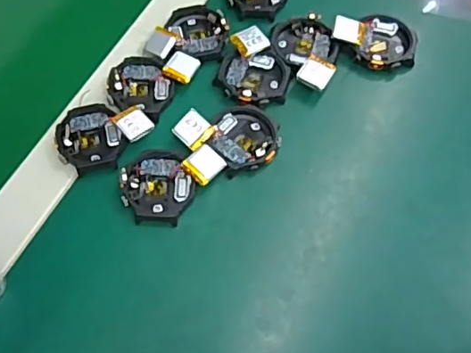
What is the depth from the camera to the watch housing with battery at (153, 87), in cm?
39.5
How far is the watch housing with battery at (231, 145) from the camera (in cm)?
37.3
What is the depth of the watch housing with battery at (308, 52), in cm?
40.3
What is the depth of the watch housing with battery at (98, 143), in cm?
37.7
